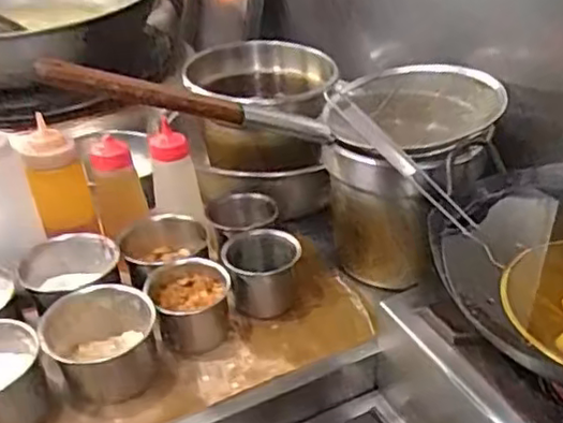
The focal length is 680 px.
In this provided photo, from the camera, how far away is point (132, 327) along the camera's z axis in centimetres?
83.9

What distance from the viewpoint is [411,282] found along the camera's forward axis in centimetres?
93.3

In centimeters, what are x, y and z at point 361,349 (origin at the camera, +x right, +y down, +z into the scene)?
(10.2, 17.5, 83.2)

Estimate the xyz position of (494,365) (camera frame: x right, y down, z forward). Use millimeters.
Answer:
(234, 168, 703)

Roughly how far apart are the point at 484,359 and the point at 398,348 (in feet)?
0.459

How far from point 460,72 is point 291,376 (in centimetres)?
46.3

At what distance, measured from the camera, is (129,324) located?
837 mm

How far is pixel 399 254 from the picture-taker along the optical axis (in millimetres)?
920

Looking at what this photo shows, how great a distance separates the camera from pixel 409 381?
831mm

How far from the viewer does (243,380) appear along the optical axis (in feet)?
2.604

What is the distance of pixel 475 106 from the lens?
92.3cm

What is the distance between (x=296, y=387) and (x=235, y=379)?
0.073 meters

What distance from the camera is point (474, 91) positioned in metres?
0.920

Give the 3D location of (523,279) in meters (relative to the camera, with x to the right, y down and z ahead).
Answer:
(0.291, 0.081, 0.779)

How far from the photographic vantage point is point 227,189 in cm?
103.0

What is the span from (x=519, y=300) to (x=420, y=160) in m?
0.209
